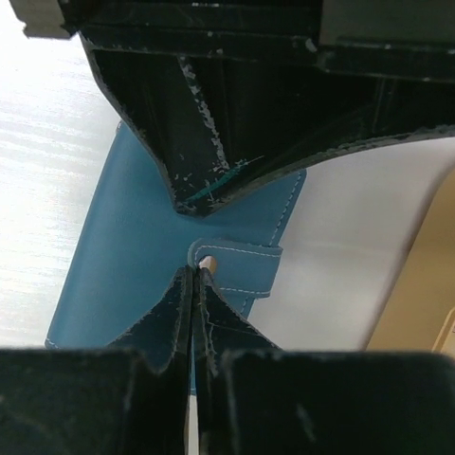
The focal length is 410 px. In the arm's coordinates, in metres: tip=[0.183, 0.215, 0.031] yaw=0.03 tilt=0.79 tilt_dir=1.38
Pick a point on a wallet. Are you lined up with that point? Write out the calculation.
Wallet: at (141, 241)
Spot straight below the gripper: (180, 261)
Gap right in the picture: about -0.018 m
Gap up in the picture: about 0.012 m
Picture right, in the arm's axes = (cos(yaw), sin(yaw)) = (cos(0.03), sin(0.03)) = (1.000, 0.030)
Picture up, in the arm's axes = (-sin(yaw), cos(yaw)) = (-0.030, 1.000)
Move = gap right * picture right + gap up * picture up = -0.018 * (1.000, 0.030) + 0.012 * (-0.030, 1.000) = (-0.018, 0.011) m
Target = tip + move = (0.183, 0.215) + (-0.018, 0.011) = (0.165, 0.226) m
Length of the move = sqrt((-0.018)^2 + 0.011^2) = 0.021 m
Lined up (within 0.02 m)? 0.021 >= 0.02, so no
